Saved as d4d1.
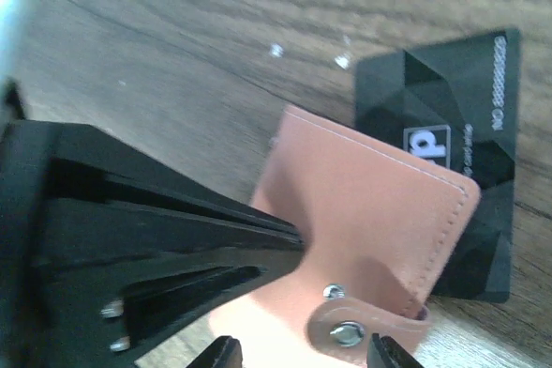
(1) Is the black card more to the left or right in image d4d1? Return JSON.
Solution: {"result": "right"}
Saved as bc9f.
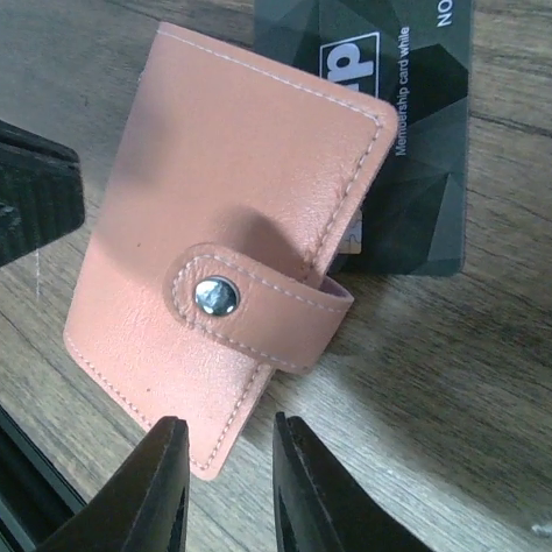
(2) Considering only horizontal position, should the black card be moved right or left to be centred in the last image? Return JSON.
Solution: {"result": "left"}
